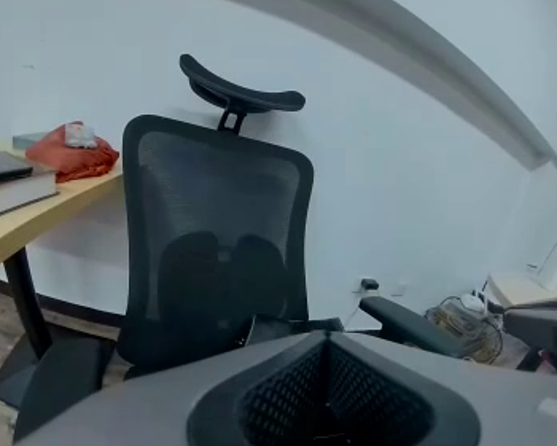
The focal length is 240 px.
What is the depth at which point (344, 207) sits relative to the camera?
2.963 ft

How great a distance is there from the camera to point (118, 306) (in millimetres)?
928

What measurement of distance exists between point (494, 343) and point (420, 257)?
67.3 centimetres

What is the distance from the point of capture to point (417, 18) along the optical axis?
54.0 centimetres

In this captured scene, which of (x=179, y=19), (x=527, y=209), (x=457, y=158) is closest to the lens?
(x=179, y=19)

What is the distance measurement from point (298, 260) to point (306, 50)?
671mm

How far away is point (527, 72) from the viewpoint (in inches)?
24.77

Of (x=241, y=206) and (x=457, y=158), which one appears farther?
(x=457, y=158)

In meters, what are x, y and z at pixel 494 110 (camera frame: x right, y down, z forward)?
(1.053, -0.577, 0.837)

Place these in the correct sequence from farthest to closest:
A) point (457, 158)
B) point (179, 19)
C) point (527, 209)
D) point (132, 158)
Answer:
point (527, 209) > point (457, 158) > point (179, 19) > point (132, 158)

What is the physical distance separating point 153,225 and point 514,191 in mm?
1804

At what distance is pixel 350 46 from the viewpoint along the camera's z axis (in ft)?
2.27

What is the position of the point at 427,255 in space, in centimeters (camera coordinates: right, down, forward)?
(75.0, 17.1, 106.5)

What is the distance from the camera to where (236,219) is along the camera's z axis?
1.965 ft

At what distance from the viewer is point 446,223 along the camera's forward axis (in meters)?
1.02

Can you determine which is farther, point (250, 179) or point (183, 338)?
point (250, 179)

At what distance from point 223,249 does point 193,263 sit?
3.03 inches

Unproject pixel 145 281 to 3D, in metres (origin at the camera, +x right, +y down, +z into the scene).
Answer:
(-0.273, 0.117, 0.469)

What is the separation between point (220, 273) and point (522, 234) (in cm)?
196.6

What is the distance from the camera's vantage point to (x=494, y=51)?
588mm

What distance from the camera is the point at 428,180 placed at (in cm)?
92.2

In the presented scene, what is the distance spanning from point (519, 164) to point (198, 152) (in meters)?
1.69

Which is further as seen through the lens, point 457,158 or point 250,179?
point 457,158
